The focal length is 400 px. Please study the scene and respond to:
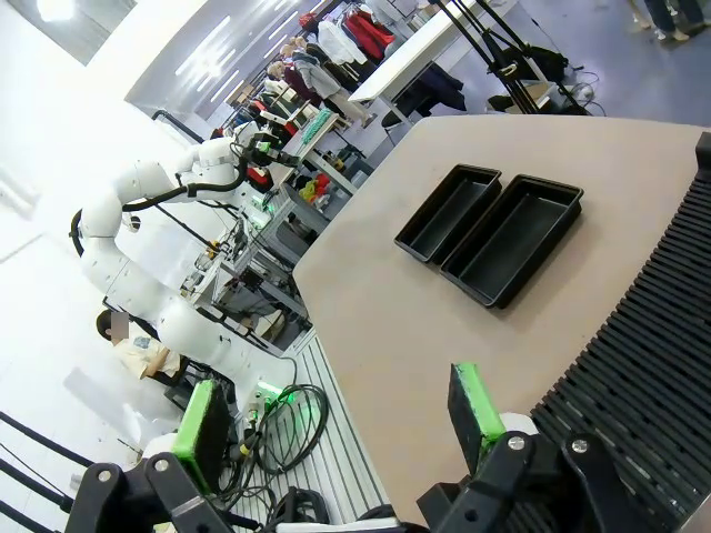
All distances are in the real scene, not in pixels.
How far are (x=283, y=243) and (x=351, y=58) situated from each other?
249.6cm

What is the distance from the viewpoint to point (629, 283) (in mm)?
346

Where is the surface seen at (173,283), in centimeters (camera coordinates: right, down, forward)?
(-123.3, 5.9, 253.3)

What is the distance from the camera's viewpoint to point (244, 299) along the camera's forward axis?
10.608 feet

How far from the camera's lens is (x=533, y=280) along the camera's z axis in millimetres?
456

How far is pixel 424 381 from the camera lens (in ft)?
1.637

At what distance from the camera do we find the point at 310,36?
394.9 cm

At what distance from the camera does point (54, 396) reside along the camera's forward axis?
2.296 metres

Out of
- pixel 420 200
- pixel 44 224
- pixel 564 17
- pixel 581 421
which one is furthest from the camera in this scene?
pixel 44 224

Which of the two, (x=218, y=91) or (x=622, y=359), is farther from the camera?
(x=218, y=91)

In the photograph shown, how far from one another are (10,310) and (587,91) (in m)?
4.427

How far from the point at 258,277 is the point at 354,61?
9.291 feet

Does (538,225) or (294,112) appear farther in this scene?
(294,112)

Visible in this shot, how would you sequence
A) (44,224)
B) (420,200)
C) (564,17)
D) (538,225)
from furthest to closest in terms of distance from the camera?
(44,224), (564,17), (420,200), (538,225)

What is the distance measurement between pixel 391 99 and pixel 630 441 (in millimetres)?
1897

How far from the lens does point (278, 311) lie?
10.822 feet

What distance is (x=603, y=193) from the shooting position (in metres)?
0.437

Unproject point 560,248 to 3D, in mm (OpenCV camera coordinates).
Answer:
(249, -33, 450)

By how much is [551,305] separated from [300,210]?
2.365 meters

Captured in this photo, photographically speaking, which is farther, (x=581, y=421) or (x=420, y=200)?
(x=420, y=200)

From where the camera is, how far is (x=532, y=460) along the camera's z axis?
0.086m

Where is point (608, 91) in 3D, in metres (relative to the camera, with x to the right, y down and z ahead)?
(1.444, -1.053, 1.830)

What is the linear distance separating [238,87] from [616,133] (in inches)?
271.58
